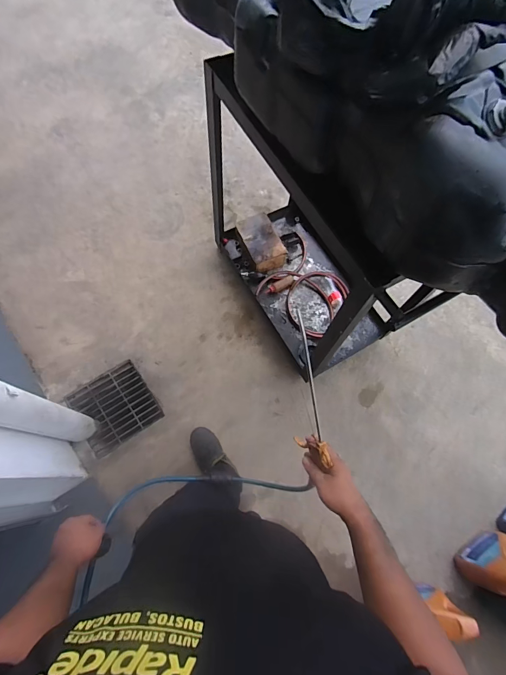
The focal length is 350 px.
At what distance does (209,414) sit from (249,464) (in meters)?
0.28

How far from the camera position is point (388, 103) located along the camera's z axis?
0.60m

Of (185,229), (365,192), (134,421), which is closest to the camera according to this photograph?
(365,192)

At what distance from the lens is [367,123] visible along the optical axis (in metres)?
0.66

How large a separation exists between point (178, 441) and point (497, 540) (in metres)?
1.34

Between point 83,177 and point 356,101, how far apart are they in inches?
74.23

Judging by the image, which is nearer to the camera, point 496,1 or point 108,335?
point 496,1

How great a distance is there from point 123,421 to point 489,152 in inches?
57.48

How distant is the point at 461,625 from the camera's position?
3.607 ft

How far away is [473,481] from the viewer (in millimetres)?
1558

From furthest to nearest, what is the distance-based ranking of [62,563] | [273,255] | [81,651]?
[273,255] > [62,563] > [81,651]

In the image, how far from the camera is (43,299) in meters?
1.88

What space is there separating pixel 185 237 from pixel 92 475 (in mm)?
1203

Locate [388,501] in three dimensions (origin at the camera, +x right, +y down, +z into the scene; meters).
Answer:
(0.598, 0.726, 1.530)

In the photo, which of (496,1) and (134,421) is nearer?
(496,1)

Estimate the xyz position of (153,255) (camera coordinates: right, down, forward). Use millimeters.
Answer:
(-508, -415, 1841)

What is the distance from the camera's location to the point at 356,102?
2.139 feet

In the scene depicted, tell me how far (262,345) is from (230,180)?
98.2 centimetres

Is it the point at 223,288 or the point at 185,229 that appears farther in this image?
the point at 185,229

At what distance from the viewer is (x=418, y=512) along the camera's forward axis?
1480mm

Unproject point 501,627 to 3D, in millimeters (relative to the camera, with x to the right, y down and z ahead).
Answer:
(1027, 1196, 1395)

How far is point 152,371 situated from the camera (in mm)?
1626

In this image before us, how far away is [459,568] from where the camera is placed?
1375 mm
